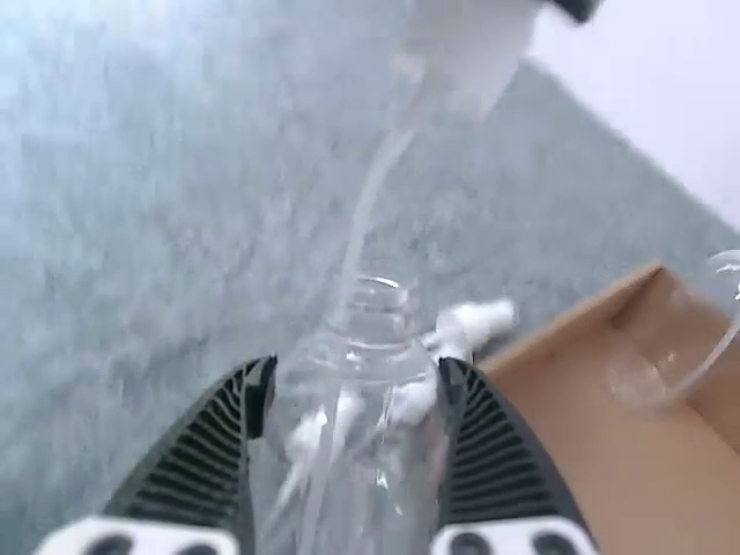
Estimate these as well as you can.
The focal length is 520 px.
### Which of the point at <496, 433> and the point at <34, 245> is the camera farther from?
point at <34, 245>

### Need depth of the point at <156, 326> from the camera. Measure in centimetres. Digits only.
25.0

### Can you tell me whether the point at <493, 451> or the point at <179, 86> is closer to the camera?
point at <493, 451>

### Find the depth of the point at <109, 194>. Measure in centimetres. Digits only.
28.6

### Estimate the camera's range to the point at <279, 96>. Measure in centimetres. Digits only.
37.2

